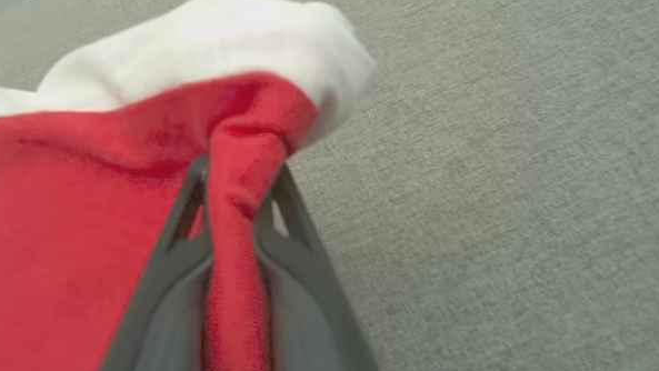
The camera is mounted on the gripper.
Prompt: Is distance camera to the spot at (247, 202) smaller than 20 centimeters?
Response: yes

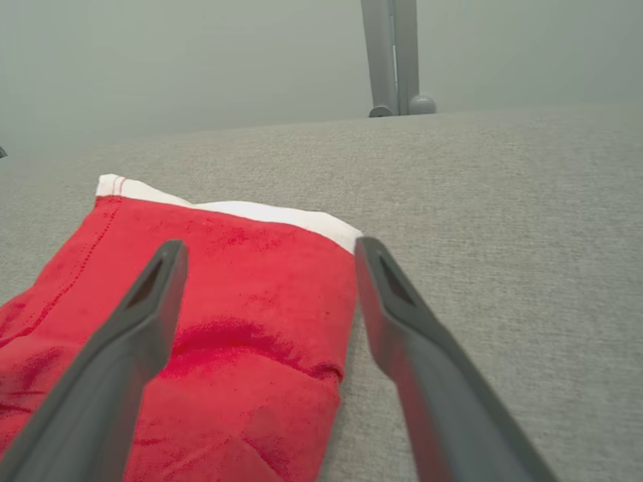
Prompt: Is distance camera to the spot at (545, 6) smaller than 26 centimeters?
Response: no

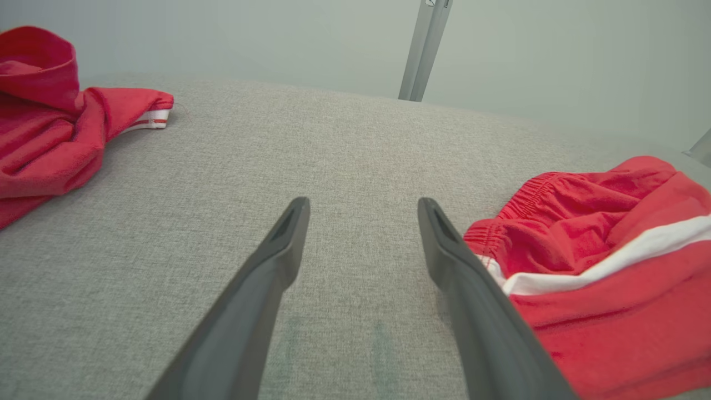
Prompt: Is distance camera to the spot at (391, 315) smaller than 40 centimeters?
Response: yes

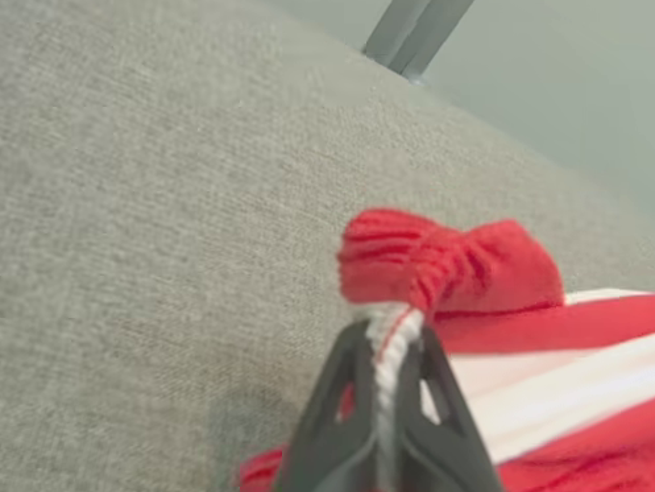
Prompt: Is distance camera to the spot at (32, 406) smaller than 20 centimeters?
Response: yes

